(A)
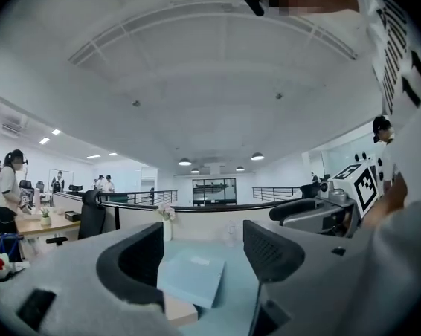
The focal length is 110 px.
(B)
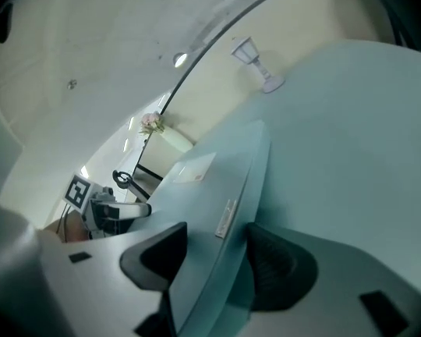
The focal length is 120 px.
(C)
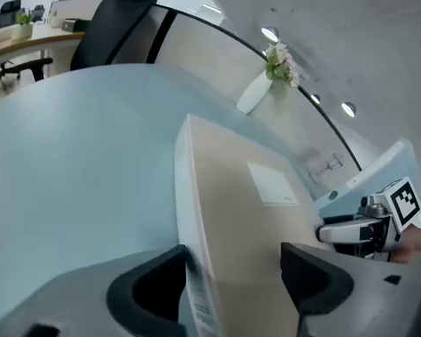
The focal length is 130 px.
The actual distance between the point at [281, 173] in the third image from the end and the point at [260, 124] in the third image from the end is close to 271 cm.
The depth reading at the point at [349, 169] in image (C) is 53 cm.
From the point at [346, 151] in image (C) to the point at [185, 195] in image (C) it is 85 cm.
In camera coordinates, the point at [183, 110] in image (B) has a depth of 51 cm.
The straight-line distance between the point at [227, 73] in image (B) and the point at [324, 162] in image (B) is 45 cm.
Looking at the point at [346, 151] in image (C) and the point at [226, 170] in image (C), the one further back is the point at [346, 151] in image (C).
